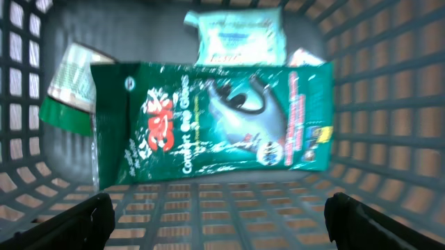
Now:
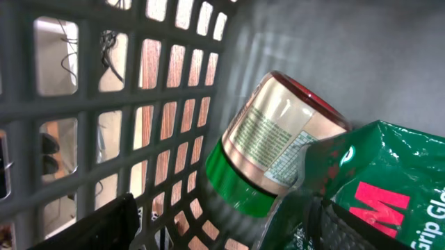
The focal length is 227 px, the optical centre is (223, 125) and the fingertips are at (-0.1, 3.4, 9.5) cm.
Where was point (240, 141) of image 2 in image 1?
[57, 81]
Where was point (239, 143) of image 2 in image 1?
[56, 83]
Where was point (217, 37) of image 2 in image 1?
[35, 31]
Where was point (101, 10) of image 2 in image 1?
out of view
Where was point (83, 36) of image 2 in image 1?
out of view
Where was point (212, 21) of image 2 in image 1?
[25, 17]
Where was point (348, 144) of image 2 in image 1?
[124, 72]
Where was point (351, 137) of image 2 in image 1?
[124, 67]
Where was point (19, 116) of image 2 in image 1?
out of view
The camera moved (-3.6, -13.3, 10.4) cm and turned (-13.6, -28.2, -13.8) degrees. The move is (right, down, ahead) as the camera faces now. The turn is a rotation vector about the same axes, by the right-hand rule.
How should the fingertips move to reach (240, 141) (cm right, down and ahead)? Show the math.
Same point in image 1: (57, 81)
Lens distortion: small
Corrected for the turn = (57, 81) rotated by (13.6, 28.2, 13.8) degrees = (203, 12)
Parallax in y = 12 - 141 = -129 px
Pixels from centre = 12 - 125 = -113 px
Depth = (focal length * move down - pixels from centre * move ahead) / parallax = (227 * (-13.3) - (-113) * 10.4) / (-129) = (-3019.1 - (-1175.2)) / (-129) = -1843.9 / (-129) = 14.3 cm
Right of the camera = (x - centre x) * depth / focal length = (240 - 223) * 14.3 / 227 = 1.1 cm
Down from the camera = (y - centre y) * depth / focal length = (141 - 125) * 14.3 / 227 = 1.0 cm
From the fingertips = (right, down, depth) - fingertips = (1.1, 1.0, 14.3) - (-0.1, 3.4, 9.5) = (1.2, -2.4, 4.8) cm
If I closed now, would that point be between the fingertips? no
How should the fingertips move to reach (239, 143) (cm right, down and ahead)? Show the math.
Same point in image 1: (56, 83)
Lens distortion: small
Corrected for the turn = (56, 83) rotated by (13.6, 28.2, 13.8) degrees = (202, 14)
Parallax in y = 14 - 143 = -129 px
Pixels from centre = 14 - 125 = -111 px
Depth = (focal length * move down - pixels from centre * move ahead) / parallax = (227 * (-13.3) - (-111) * 10.4) / (-129) = (-3019.1 - (-1154.4)) / (-129) = -1864.7 / (-129) = 14.5 cm
Right of the camera = (x - centre x) * depth / focal length = (239 - 223) * 14.5 / 227 = 1.0 cm
Down from the camera = (y - centre y) * depth / focal length = (143 - 125) * 14.5 / 227 = 1.1 cm
From the fingertips = (right, down, depth) - fingertips = (1.0, 1.1, 14.5) - (-0.1, 3.4, 9.5) = (1.1, -2.3, 5.0) cm
If I closed now, would that point be between the fingertips? no
